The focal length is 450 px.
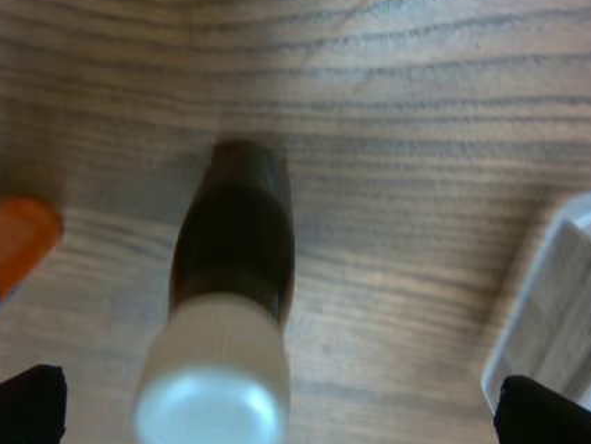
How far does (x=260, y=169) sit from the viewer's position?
0.530 feet

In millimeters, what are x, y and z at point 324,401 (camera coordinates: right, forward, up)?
(15, 227, -91)

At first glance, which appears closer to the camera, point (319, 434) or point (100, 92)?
point (100, 92)

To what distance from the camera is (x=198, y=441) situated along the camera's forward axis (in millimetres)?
80

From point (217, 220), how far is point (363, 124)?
0.080m

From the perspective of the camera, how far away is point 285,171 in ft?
0.583

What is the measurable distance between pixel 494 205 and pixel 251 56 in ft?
0.370

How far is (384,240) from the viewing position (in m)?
0.192

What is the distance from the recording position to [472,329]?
212 mm

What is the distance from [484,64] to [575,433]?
131 mm

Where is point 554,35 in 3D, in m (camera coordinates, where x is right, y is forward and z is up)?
(0.090, 0.161, 0.065)

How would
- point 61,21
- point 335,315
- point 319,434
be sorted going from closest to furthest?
point 61,21 < point 335,315 < point 319,434

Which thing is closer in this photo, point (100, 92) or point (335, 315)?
point (100, 92)

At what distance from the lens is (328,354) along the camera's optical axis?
21.5 cm

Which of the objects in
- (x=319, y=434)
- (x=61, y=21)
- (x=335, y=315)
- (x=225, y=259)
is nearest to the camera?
(x=225, y=259)

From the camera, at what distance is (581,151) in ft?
0.586

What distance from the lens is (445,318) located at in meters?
0.209

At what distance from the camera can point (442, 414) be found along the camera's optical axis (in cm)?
23.3

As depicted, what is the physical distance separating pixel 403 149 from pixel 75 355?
17.7cm

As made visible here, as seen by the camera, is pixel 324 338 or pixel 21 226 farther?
pixel 324 338

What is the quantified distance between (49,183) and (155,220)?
0.044 metres

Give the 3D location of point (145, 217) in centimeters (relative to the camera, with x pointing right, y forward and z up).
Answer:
(-6.2, 18.4, 0.2)

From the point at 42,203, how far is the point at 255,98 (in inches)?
3.80
